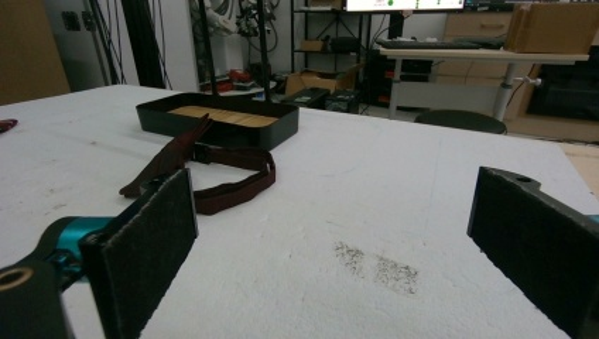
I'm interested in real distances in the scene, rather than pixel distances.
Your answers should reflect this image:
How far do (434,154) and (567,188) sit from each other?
11.3 cm

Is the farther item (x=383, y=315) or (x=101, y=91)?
(x=101, y=91)

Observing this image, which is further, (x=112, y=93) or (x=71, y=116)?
(x=112, y=93)

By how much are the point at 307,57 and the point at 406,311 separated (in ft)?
10.944

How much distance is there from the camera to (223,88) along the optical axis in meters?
2.769

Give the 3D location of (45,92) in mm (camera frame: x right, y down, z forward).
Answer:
(-1403, -423, 1686)

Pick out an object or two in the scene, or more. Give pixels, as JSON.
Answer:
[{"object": "dark bow tie", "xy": [205, 173]}, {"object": "tray", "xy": [218, 117]}]

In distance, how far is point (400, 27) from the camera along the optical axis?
168.9cm

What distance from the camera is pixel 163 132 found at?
38.0 cm

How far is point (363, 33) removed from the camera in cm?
298.1

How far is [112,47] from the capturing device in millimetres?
1508

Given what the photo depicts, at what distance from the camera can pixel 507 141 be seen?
360 millimetres

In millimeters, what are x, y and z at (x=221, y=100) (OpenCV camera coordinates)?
(-113, -98, 443)

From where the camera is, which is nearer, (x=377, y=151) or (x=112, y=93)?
(x=377, y=151)

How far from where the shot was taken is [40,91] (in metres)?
1.657

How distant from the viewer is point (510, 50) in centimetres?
129.5

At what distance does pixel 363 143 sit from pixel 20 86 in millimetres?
1987

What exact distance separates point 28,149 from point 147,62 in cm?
118.9
